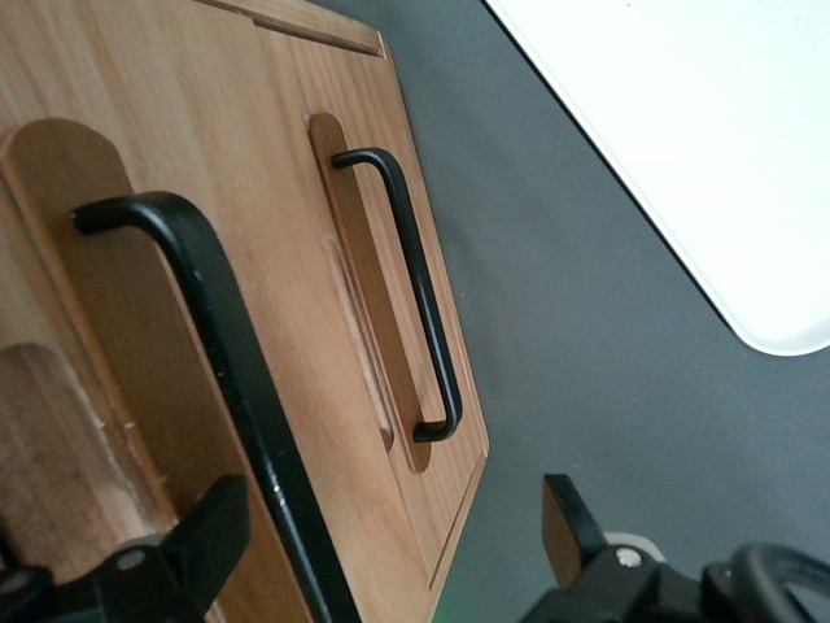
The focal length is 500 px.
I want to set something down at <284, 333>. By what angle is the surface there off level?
86°

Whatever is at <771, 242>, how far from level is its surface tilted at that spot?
1°

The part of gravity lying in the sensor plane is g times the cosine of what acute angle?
61°

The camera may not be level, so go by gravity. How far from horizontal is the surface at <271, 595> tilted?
50°

